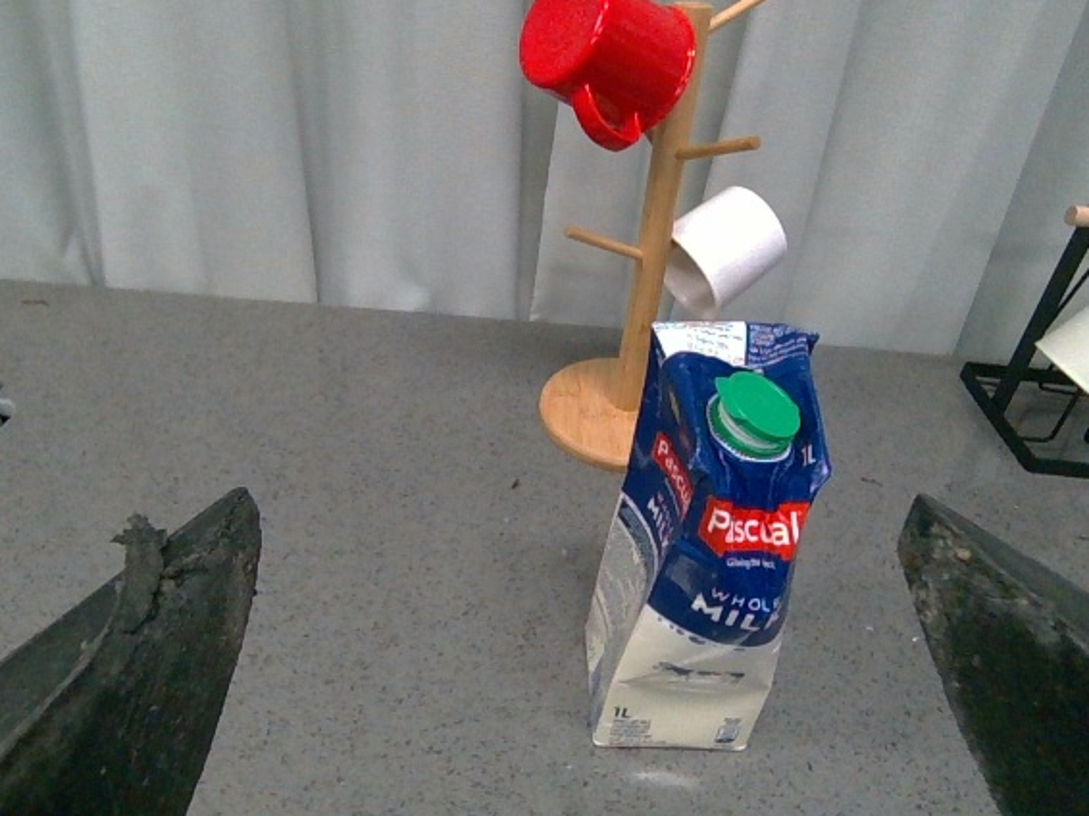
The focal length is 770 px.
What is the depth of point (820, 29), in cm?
55.5
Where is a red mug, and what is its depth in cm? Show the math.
Position in the image: (608, 49)
Opposite edges: (560, 98), (652, 0)
Size in the image = √((652 − 560)² + (98 − 0)²) = 134 px
Real size ≈ 7.0 cm
Depth = focal length × real size / size in the image = 770 × 7.0 / 134 = 40.2 cm
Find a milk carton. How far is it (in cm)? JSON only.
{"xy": [728, 466], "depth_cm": 27.3}
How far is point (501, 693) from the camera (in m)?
0.393
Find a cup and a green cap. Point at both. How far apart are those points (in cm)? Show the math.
Cup: at (728, 241), depth ≈ 50.7 cm
Green cap: at (755, 414), depth ≈ 27.0 cm
Offset in the image plane ≈ 11.9 cm
Depth offset = 50.7 − 27.0 = 23.7 cm
Distance = √(offset in the image plane² + depth offset²) = √(11.9² + 23.7²) = 26.5 cm
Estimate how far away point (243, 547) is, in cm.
9.4
